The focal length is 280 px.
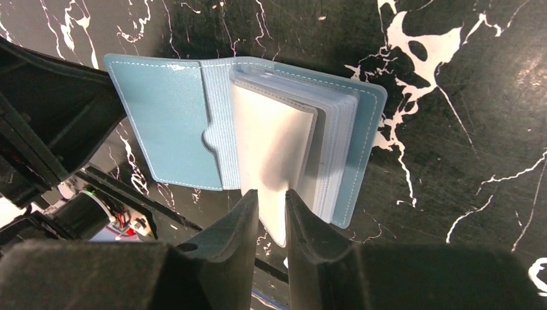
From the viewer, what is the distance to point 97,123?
0.582ft

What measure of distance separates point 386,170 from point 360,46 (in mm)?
70

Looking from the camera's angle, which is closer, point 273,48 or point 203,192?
point 273,48

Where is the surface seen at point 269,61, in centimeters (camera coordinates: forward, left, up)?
(14.9, 0.2, 5.2)

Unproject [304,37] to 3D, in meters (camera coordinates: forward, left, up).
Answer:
(0.133, -0.015, 0.057)

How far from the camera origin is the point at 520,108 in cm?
10.9

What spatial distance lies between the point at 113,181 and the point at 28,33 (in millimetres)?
189

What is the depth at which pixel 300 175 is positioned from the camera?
0.145m

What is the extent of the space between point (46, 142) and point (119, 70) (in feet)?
0.177

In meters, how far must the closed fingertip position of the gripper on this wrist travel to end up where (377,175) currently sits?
0.063

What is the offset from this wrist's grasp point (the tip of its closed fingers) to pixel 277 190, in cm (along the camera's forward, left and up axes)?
(1.0, -0.4, 0.1)

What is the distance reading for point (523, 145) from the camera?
0.381 feet

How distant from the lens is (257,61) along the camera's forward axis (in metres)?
0.149

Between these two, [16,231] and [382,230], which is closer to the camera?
[382,230]

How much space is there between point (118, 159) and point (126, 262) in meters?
0.331

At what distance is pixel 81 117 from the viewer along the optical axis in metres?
0.167

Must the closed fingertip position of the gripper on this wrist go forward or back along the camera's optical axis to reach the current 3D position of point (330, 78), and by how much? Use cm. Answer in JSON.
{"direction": "back", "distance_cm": 1.9}

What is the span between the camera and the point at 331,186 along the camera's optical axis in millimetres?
156

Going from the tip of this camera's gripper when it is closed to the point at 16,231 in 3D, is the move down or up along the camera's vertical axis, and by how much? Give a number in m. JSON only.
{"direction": "down", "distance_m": 0.067}

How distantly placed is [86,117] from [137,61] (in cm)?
5.1

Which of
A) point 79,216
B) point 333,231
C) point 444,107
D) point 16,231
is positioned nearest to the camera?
point 333,231

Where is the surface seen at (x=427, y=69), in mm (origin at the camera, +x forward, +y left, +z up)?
(116, -64, 37)

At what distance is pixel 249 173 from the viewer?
0.172 m

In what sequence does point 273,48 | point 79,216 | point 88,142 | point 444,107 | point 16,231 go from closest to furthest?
point 444,107 < point 273,48 < point 88,142 < point 16,231 < point 79,216

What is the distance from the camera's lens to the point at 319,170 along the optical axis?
140mm

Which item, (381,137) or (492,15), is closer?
(492,15)

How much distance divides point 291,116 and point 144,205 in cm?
32.0
